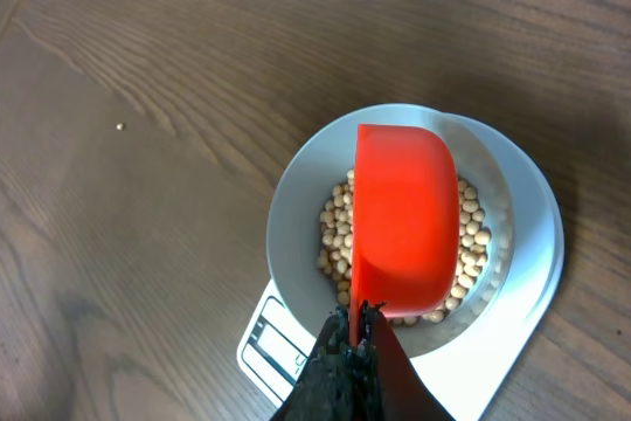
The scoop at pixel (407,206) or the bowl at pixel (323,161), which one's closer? The scoop sits closer.
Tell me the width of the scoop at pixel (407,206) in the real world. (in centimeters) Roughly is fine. Close to 3cm.
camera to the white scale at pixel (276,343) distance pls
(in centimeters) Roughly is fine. The white scale at pixel (276,343) sits about 26cm away.
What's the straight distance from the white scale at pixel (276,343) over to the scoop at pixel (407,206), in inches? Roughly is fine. It's about 7in.
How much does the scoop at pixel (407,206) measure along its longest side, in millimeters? Looks like 63mm.
